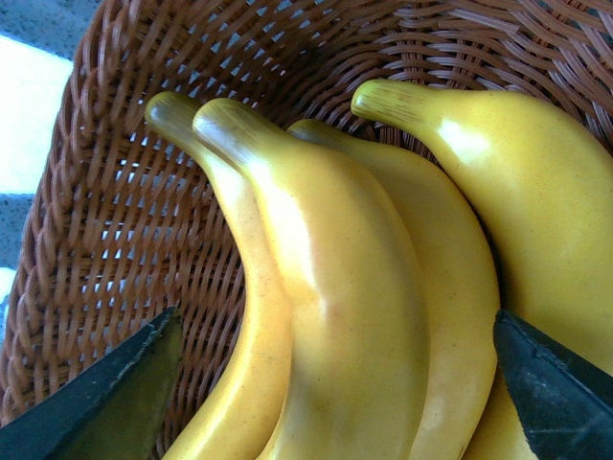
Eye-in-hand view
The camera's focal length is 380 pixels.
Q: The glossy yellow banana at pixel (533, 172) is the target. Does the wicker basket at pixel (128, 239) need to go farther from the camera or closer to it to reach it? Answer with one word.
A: closer
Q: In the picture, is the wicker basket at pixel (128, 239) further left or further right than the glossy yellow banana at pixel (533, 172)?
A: left
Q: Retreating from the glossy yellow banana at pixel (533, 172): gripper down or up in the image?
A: down
